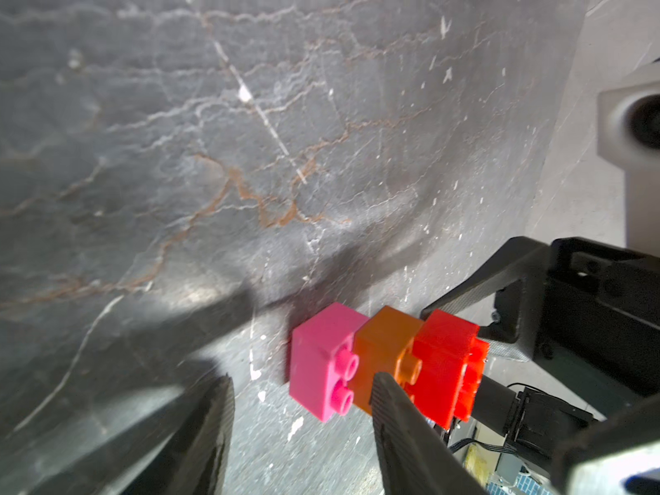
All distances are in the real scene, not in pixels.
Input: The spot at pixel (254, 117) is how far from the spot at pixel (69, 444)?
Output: Estimated: 8.9 centimetres.
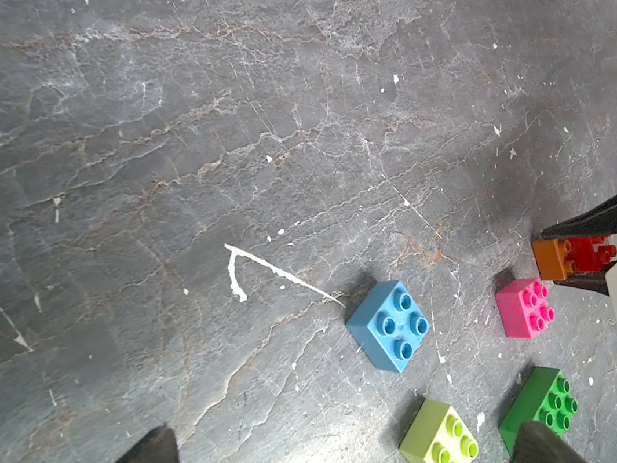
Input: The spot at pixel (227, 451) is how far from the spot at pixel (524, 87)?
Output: Estimated: 35.3 centimetres.
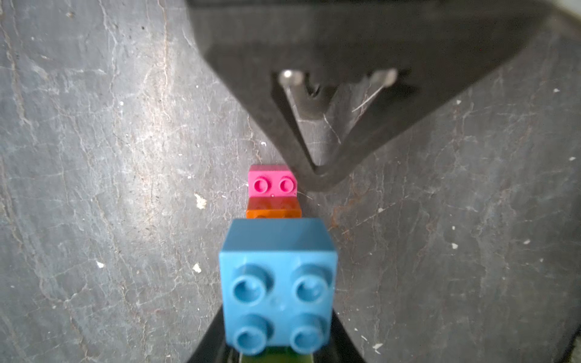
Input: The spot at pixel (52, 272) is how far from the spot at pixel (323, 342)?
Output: Estimated: 20.8 centimetres.
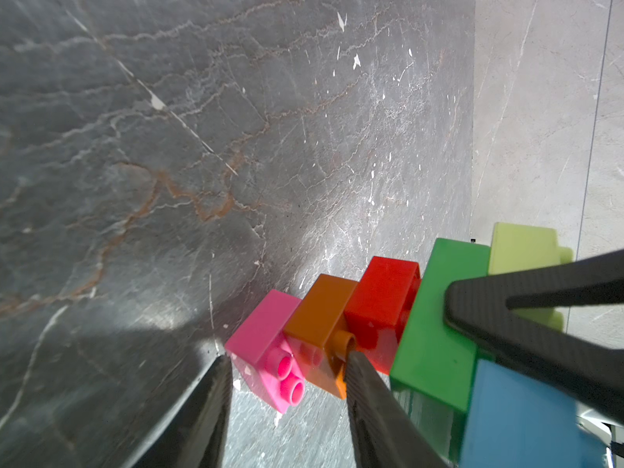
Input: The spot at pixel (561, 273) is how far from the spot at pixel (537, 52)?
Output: Estimated: 65.7 centimetres.
